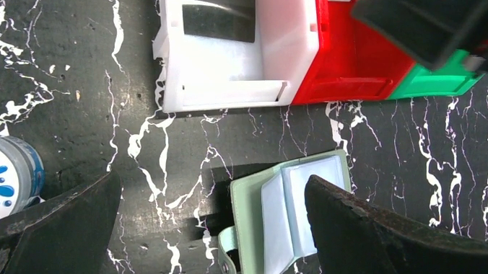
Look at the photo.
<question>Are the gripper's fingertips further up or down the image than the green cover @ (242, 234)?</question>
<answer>up</answer>
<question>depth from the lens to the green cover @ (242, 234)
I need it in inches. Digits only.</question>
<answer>10.6</answer>
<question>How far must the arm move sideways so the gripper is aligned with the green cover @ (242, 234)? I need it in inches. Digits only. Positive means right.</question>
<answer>1.0</answer>
